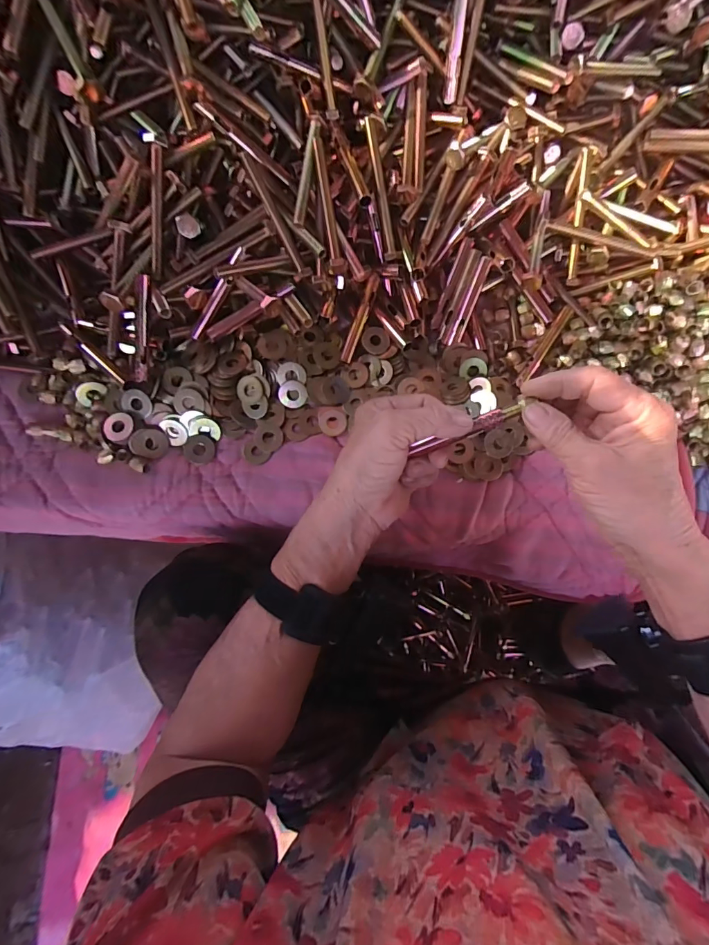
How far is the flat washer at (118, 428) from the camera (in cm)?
34.3
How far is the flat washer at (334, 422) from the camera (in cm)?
36.8
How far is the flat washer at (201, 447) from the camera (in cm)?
36.1
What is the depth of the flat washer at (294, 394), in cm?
37.1
